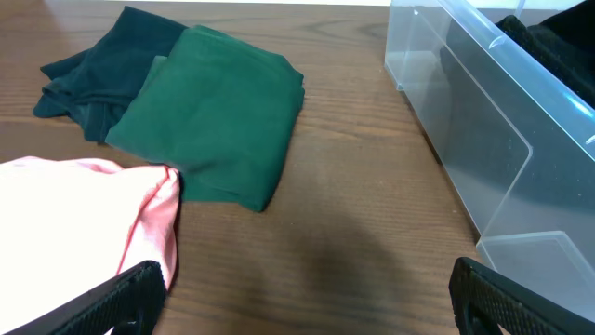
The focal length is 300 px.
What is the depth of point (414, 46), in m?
0.276
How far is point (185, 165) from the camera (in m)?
0.233
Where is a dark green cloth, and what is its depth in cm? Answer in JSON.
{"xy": [207, 122], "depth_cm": 23.8}
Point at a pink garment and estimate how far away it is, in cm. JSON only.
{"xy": [87, 209], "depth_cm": 20.1}
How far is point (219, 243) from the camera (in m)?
0.237
